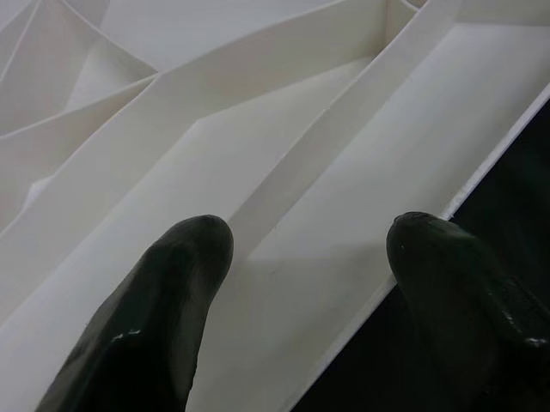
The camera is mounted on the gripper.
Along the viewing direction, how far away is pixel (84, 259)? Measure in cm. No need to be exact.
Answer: Around 16 cm
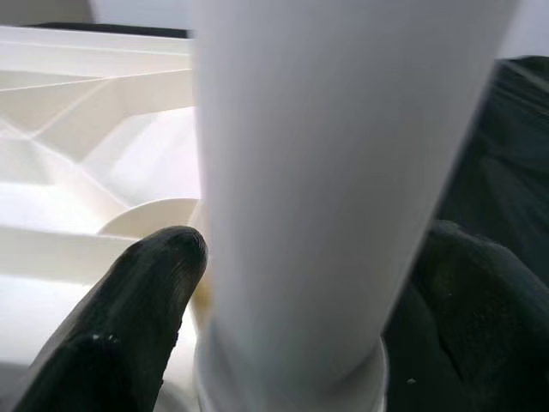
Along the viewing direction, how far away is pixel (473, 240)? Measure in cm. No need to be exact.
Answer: Around 7 cm
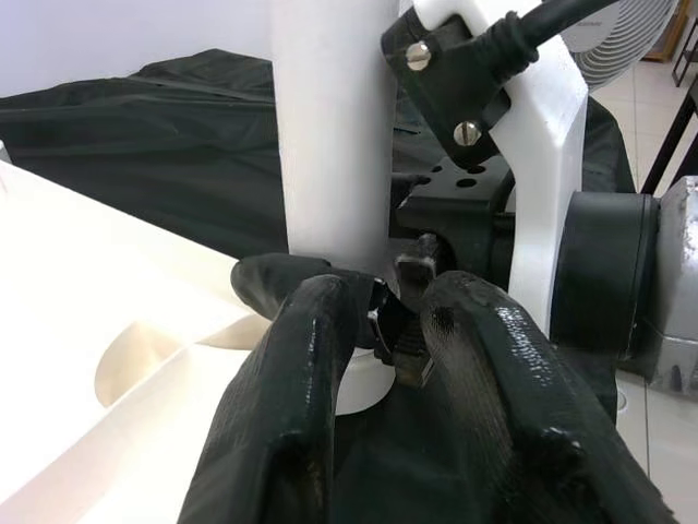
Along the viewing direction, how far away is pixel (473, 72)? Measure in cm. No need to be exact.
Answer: Around 9 cm
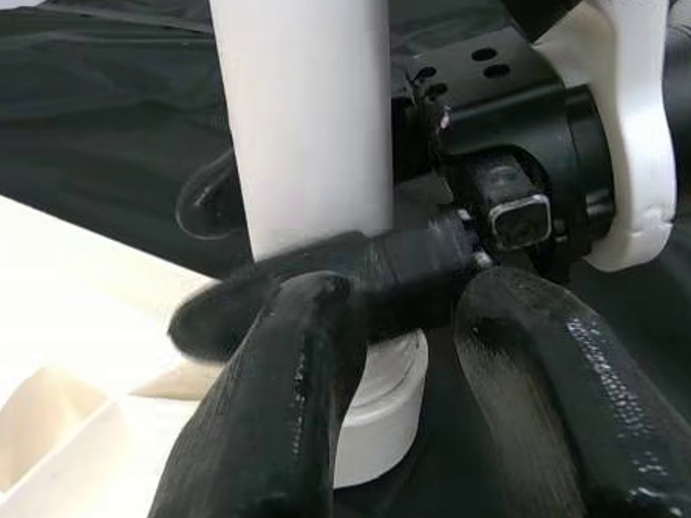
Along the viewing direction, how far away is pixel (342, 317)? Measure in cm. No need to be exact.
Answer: Around 9 cm
